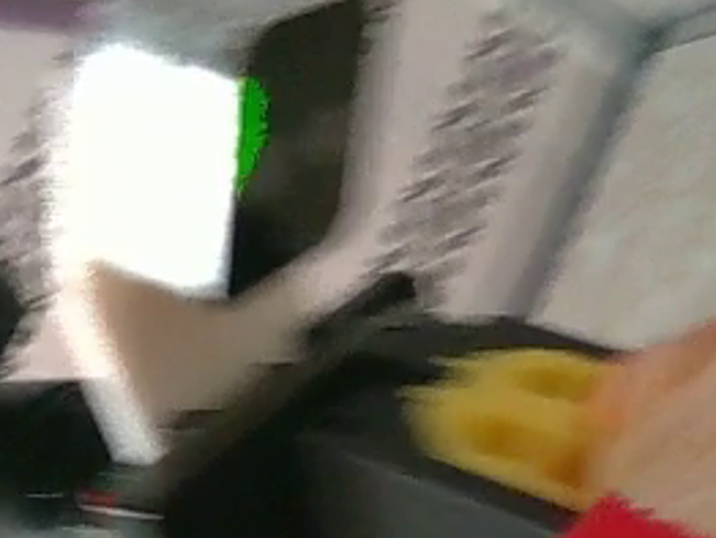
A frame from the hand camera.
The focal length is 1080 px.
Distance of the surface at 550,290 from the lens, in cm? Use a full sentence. The surface at 550,290 appears at a camera distance of 77 cm.
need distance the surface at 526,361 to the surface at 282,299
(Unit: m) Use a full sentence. Between the surface at 526,361 and the surface at 282,299, the distance is 0.04 m.
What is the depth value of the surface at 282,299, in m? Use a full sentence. The camera is separated from the surface at 282,299 by 0.19 m.
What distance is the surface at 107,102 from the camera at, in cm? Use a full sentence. The surface at 107,102 appears at a camera distance of 15 cm.
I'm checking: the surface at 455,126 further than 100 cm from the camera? no
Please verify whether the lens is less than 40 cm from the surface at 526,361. yes
